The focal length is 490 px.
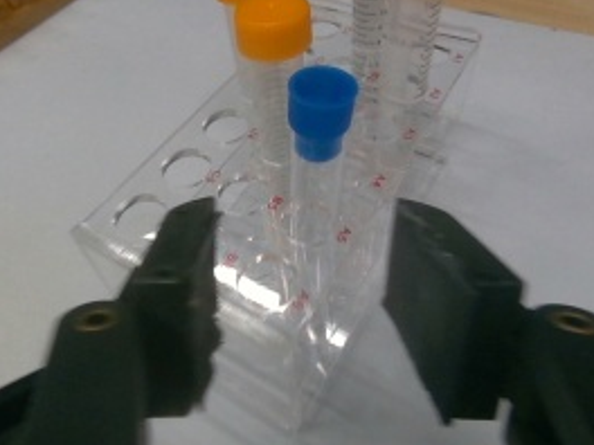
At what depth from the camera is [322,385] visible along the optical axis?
186 millimetres

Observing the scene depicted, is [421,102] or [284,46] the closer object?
[284,46]

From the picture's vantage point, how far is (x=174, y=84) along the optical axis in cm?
31.1

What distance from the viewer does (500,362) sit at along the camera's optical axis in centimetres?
7.7

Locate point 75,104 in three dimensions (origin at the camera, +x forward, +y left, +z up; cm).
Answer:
(30.4, 14.4, 7.7)

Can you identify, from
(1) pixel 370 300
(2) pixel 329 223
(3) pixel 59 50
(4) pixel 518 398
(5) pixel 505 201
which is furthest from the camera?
(3) pixel 59 50

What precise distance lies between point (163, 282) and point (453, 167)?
0.21 m

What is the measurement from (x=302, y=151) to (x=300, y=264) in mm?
34

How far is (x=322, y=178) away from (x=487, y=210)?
5.14 inches

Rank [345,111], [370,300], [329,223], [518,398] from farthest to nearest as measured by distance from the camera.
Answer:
[370,300] → [329,223] → [345,111] → [518,398]

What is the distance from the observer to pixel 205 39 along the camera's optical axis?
13.41 inches

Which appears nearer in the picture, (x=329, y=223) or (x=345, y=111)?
(x=345, y=111)

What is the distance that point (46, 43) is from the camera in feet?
1.15

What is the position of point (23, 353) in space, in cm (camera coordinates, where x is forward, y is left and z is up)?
(20.1, 11.7, -5.7)

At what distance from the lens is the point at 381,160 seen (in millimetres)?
164

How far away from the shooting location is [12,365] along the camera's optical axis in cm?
19.8

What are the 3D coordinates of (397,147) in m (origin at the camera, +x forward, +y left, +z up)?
(0.167, -0.033, 0.025)

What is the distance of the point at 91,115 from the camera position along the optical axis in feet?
0.97

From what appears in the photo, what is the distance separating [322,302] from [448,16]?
0.28 meters

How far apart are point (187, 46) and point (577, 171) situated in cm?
25.1

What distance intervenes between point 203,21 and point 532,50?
22.3cm

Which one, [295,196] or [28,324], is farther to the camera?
[28,324]

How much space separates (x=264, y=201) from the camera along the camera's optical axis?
15.7 cm
